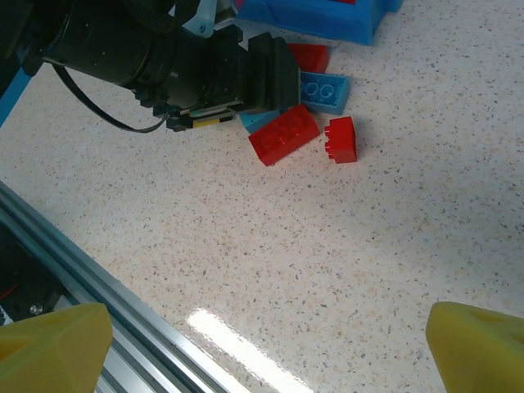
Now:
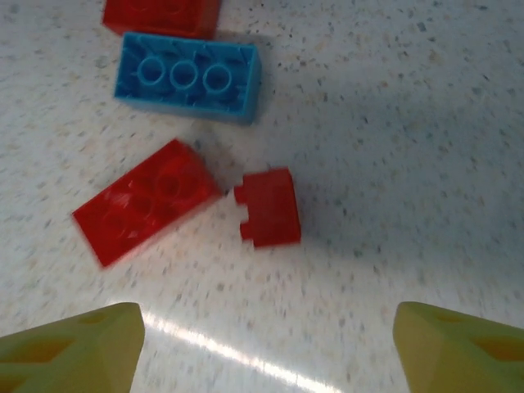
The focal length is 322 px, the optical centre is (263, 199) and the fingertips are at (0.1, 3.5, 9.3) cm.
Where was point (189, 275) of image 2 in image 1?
[294, 179]
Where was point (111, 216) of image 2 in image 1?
[266, 138]
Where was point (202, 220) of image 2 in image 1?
[305, 153]
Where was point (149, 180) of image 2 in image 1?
[286, 123]
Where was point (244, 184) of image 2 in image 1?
[330, 125]
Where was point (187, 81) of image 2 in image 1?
[312, 91]
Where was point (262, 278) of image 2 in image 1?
[332, 182]
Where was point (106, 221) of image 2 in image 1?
[263, 140]
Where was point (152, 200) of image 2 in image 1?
[286, 129]
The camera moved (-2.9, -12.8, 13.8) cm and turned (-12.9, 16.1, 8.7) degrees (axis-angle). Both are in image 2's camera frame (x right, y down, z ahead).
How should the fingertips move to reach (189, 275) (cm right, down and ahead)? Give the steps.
Match in image 1: (294, 179)
Lens distortion: small
Corrected for the turn = (294, 179) rotated by (12.9, -16.1, -8.7) degrees = (193, 105)
Disparity in y = 105 − 275 = -170 px
Pixels from centre = 105 − 199 = -94 px
Depth = (focal length × move down − pixels from centre × move ahead) ÷ disparity = (322 × (-12.8) − (-94) × 13.8) ÷ (-170) = (-4121.6 − (-1297.2)) ÷ (-170) = -2824.4 ÷ (-170) = 16.6 cm
Right of the camera = (x − centre x) × depth ÷ focal length = (189 − 263) × 16.6 ÷ 322 = -3.8 cm
Down from the camera = (y − centre y) × depth ÷ focal length = (275 − 199) × 16.6 ÷ 322 = 3.9 cm
From the fingertips = (right, down, depth) − fingertips = (-3.8, 3.9, 16.6) − (0.1, 3.5, 9.3) = (-3.9, 0.4, 7.3) cm
Would closing now pinch that exact spot? no
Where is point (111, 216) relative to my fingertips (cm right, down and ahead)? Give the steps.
Match in image 1: (266, 138)
Lens distortion: small
Corrected for the turn = (266, 138) rotated by (12.9, -16.1, -8.7) degrees = (153, 61)
Disparity in y = 61 − 216 = -155 px
Pixels from centre = 61 − 199 = -138 px
Depth = (focal length × move down − pixels from centre × move ahead) ÷ disparity = (322 × (-12.8) − (-138) × 13.8) ÷ (-155) = (-4121.6 − (-1904.4)) ÷ (-155) = -2217.2 ÷ (-155) = 14.3 cm
Right of the camera = (x − centre x) × depth ÷ focal length = (111 − 263) × 14.3 ÷ 322 = -6.8 cm
Down from the camera = (y − centre y) × depth ÷ focal length = (216 − 199) × 14.3 ÷ 322 = 0.8 cm
From the fingertips = (right, down, depth) − fingertips = (-6.8, 0.8, 14.3) − (0.1, 3.5, 9.3) = (-6.9, -2.7, 5.0) cm
Would closing now pinch that exact spot? no
